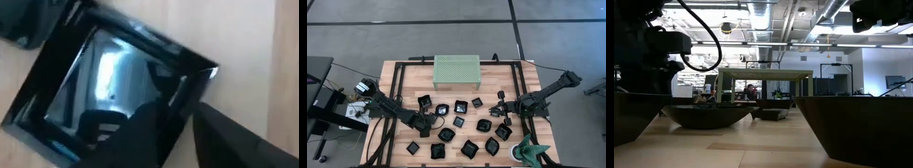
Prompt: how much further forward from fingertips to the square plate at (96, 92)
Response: That'd be 15 mm.

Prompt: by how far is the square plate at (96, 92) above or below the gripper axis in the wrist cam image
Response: Go 4 mm up.

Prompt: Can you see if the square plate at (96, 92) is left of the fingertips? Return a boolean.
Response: True

